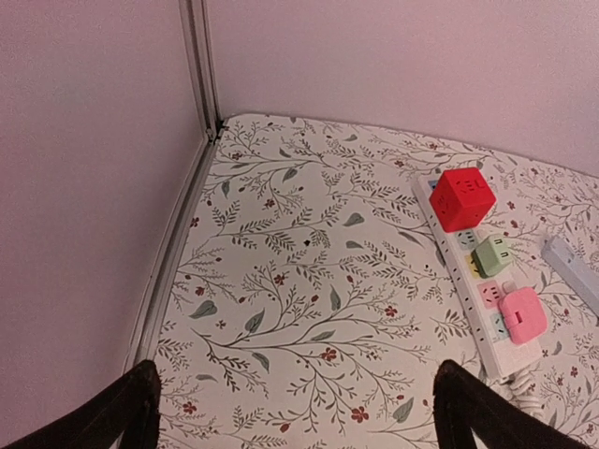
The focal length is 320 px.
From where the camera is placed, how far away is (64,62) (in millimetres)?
192

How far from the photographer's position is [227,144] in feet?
1.651

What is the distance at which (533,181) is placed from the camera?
499 mm

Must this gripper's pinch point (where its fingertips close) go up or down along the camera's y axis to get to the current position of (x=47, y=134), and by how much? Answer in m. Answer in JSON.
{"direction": "up", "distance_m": 0.121}

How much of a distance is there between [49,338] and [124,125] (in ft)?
0.762

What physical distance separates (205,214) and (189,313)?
0.141 metres

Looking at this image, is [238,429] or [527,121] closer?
[238,429]

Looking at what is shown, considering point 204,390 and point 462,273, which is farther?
point 462,273

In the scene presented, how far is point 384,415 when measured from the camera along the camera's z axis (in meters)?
0.290

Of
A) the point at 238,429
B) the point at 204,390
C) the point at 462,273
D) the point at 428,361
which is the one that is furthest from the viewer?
the point at 462,273

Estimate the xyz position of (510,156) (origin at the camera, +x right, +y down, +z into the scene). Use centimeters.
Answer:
(43.0, -12.8, 53.3)

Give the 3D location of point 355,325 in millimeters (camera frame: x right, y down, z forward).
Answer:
(68, 120, 349)

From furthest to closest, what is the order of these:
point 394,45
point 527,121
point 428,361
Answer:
point 527,121 → point 394,45 → point 428,361

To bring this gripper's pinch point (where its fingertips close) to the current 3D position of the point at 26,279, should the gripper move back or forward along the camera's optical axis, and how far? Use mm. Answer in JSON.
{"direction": "forward", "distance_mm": 94}

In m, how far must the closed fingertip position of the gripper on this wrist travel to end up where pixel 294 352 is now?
0.253

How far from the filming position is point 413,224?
1.411 feet

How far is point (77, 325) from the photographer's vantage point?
9.96 inches

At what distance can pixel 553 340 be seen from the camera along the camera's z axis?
12.98 inches

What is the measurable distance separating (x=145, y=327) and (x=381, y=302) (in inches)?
11.63

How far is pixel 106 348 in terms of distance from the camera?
0.998ft

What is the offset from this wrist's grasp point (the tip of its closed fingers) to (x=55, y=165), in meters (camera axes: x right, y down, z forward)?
(-0.201, -0.099, 0.119)

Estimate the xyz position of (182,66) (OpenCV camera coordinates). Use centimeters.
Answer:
(-17.3, -23.2, 42.4)

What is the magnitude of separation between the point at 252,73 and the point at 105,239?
13.63 inches

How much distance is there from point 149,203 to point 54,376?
251 mm

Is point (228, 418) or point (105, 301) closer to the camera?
point (228, 418)

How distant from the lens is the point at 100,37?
22.8cm

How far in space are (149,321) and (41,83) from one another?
30.5 centimetres
